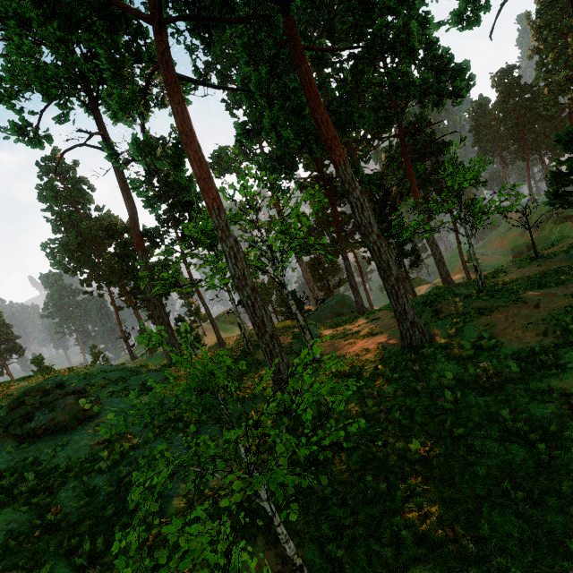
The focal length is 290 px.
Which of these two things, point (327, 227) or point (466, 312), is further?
point (327, 227)

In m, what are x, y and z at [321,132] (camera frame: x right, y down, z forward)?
(1.65, -7.19, 13.34)

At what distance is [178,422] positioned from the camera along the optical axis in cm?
1235

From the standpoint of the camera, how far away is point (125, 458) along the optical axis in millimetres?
9492

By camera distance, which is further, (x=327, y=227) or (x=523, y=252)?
(x=523, y=252)

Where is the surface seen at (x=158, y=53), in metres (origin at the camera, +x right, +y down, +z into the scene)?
(-5.32, -9.72, 11.94)

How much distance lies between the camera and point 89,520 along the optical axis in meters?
8.03

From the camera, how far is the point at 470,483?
244 inches

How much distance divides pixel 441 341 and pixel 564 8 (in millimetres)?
75521

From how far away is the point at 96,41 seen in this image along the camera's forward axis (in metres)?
15.8

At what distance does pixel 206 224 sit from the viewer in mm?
16609

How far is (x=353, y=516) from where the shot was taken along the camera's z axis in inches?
256

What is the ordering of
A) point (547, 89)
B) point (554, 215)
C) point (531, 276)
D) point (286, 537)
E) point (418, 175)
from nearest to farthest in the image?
point (286, 537)
point (531, 276)
point (418, 175)
point (547, 89)
point (554, 215)

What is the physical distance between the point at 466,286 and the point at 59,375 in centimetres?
3311

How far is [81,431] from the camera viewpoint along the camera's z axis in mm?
11008

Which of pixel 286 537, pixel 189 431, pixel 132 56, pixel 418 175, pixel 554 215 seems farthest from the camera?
pixel 554 215

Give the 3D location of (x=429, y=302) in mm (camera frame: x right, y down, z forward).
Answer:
(8980, 985, 18016)

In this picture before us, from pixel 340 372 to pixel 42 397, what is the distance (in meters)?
12.4

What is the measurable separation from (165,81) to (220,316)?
62.4 meters

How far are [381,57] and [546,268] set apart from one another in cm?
2415

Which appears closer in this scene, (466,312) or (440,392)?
(440,392)

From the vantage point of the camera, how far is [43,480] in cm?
910

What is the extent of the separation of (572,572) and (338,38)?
1473 inches
